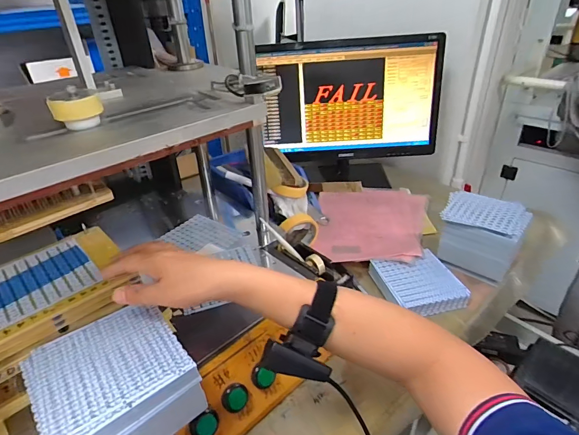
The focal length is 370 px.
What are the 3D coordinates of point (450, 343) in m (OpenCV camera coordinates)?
(0.154, 0.121, 0.356)

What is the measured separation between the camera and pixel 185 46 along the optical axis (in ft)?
2.063

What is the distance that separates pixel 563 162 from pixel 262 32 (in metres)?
1.839

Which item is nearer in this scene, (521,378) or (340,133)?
(521,378)

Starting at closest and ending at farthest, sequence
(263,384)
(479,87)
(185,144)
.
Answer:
(185,144) → (263,384) → (479,87)

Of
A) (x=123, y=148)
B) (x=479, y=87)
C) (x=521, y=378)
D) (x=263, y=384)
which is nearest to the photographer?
(x=123, y=148)

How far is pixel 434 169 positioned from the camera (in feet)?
3.341

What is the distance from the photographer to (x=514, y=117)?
1143mm

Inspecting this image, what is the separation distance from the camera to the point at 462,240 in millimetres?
645

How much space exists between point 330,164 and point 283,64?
359 mm

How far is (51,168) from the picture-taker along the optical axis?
321 mm

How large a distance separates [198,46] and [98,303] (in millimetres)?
1597

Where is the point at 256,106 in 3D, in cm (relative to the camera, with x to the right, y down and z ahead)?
(-4.0, -13.1, 43.9)

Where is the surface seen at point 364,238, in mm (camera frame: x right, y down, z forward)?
(154, 44, 760)

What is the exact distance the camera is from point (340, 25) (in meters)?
1.100

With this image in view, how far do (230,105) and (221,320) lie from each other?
0.318 meters

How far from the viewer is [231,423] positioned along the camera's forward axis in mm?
438

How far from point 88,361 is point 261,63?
710 mm

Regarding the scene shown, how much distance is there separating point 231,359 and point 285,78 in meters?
0.645

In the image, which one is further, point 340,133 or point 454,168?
point 454,168

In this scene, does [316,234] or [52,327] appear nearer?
[52,327]

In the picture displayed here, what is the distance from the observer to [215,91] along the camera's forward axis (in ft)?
1.638

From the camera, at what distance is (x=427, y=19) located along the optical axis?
90.7 cm
